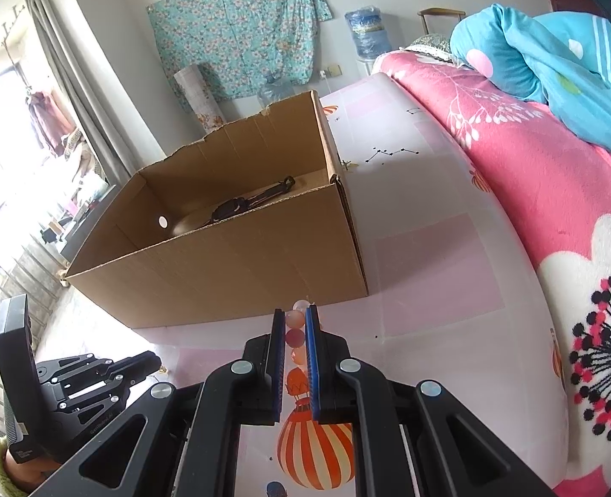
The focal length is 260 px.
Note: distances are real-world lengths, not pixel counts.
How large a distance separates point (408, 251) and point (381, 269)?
3.0cm

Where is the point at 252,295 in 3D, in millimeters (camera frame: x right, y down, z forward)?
(-41, 36, 199)

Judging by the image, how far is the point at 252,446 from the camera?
0.483 ft

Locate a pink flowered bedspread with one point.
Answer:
(551, 192)

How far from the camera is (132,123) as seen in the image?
4.451ft

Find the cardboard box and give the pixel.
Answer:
(253, 269)

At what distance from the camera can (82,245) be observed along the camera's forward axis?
0.225 m

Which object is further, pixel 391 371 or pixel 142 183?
pixel 142 183

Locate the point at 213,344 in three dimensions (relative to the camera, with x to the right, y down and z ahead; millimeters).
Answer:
(-85, 89, 222)

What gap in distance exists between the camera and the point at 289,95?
1773mm

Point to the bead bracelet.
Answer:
(296, 333)

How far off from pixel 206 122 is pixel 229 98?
0.280 metres

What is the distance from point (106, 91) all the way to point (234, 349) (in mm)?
1935

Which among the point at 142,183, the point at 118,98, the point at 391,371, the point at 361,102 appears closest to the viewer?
the point at 391,371

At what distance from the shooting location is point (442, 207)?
0.227m

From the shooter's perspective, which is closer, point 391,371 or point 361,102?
point 391,371

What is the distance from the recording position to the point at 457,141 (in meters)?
0.307

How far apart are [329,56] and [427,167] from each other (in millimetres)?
1879

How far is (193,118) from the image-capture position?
1.837 m

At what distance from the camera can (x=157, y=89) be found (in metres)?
1.469
